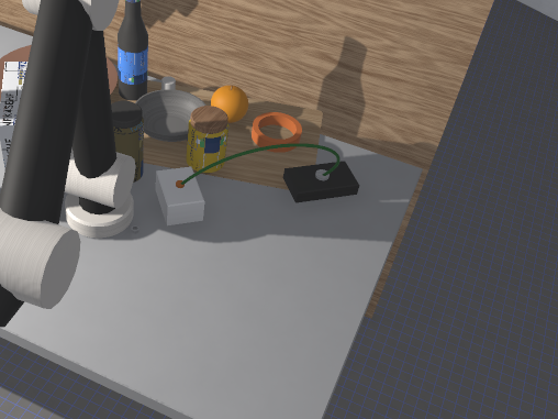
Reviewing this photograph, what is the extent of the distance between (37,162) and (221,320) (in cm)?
45.2

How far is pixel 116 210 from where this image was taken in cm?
119.5

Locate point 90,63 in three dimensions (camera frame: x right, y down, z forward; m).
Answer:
(-0.252, -0.196, 0.948)

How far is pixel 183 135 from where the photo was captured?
4.446ft

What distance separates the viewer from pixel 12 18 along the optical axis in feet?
6.711

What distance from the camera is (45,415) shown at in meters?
1.875

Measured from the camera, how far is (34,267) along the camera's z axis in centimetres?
69.6

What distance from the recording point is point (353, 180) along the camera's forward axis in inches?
53.02

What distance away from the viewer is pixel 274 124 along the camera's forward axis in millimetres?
1479

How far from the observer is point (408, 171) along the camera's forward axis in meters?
1.432

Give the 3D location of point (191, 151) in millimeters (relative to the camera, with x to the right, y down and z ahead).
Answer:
(-160, -107, 1315)

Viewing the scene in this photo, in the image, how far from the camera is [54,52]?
80.9 centimetres

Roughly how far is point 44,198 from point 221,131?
575 millimetres

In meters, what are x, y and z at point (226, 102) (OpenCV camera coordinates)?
(-0.102, -0.209, 1.413)
